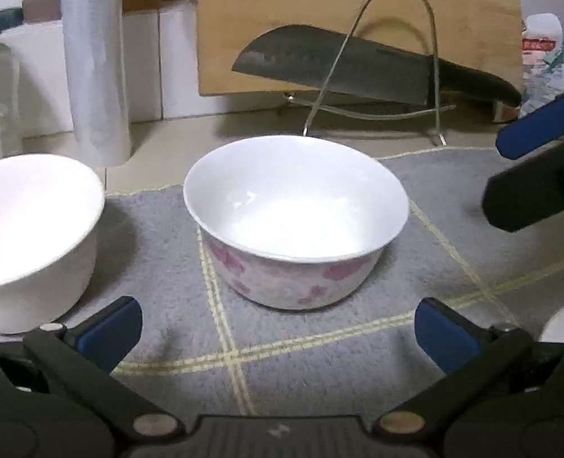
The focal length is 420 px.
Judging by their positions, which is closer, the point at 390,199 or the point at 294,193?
the point at 390,199

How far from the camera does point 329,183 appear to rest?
24.6cm

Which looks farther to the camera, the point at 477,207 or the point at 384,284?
the point at 477,207

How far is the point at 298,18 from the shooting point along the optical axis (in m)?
0.299

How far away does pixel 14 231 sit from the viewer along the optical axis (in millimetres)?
211

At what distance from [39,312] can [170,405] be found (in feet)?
0.239

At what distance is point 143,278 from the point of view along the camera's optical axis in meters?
0.219

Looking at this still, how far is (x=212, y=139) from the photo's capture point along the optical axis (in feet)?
1.197

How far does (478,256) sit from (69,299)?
246 millimetres

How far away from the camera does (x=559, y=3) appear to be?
1.494ft

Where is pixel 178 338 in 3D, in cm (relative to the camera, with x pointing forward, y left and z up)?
(19.3, 4.9, -5.3)

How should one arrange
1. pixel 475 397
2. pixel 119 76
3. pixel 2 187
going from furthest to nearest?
pixel 119 76 > pixel 2 187 > pixel 475 397

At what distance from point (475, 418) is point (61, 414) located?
6.8 cm

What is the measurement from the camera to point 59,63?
31.8cm

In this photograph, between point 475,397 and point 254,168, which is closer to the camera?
point 475,397

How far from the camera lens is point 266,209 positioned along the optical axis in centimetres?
25.2

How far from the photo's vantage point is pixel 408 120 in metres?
0.431

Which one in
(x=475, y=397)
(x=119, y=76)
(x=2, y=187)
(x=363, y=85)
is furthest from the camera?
(x=363, y=85)

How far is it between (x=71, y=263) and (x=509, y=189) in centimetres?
17.1

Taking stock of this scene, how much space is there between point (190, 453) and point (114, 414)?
17 millimetres

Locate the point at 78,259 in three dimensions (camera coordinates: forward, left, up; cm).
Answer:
(17.1, 9.0, -1.5)

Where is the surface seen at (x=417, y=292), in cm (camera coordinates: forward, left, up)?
(22.9, -7.7, -3.7)

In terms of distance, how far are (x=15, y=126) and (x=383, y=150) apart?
0.319 metres
